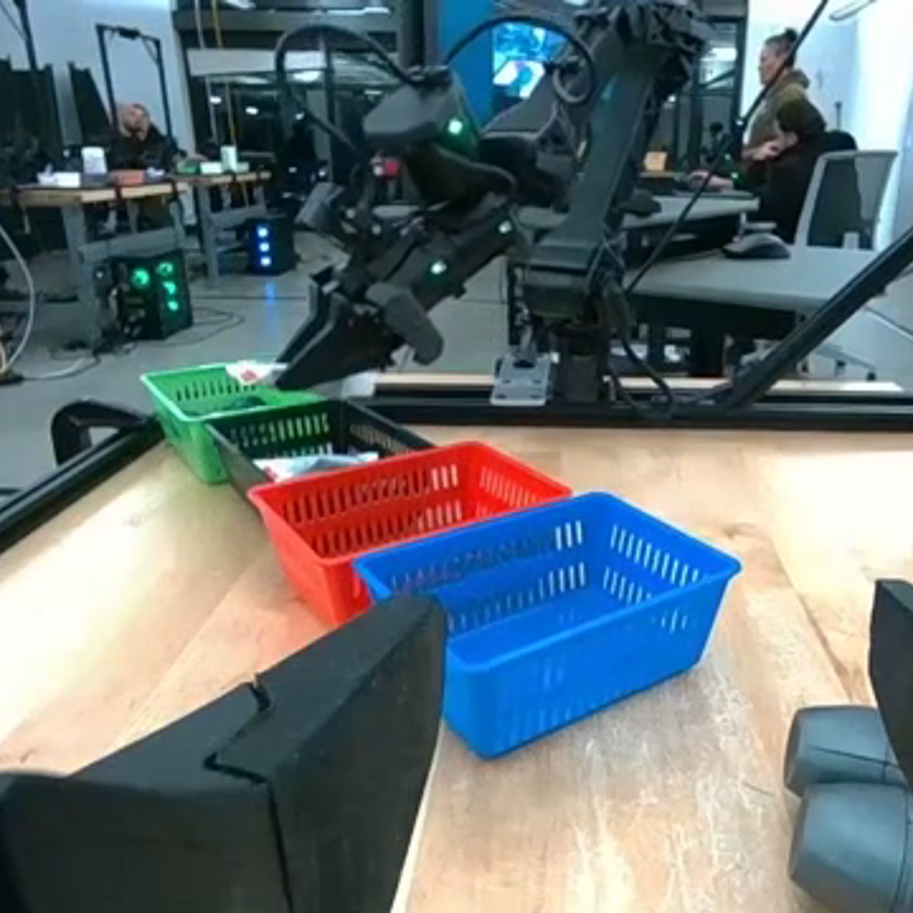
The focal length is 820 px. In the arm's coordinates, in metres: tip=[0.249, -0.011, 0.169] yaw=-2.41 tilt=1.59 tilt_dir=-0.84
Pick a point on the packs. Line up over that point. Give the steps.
Packs: at (861, 812)
Spot straight below the gripper: below the picture
Error right in the picture ≈ 0.080 m
Error up in the picture ≈ 0.113 m
Picture right, in the arm's axes = (cos(yaw), sin(yaw)) = (cos(-2.41), sin(-2.41)) = (-0.744, -0.668)
Picture up, in the arm's axes = (-sin(yaw), cos(yaw)) = (0.668, -0.744)
Move = error right × picture right + error up × picture up = 0.080 × (-0.744, -0.668) + 0.113 × (0.668, -0.744) = (0.016, -0.138) m
Target = tip + move = (0.249, -0.011) + (0.016, -0.138) = (0.265, -0.149) m
Length of the move = √(0.016² + (-0.138)²) = 0.139 m
Lined up already (within 0.02 m)? 0.139 ≥ 0.02, so no
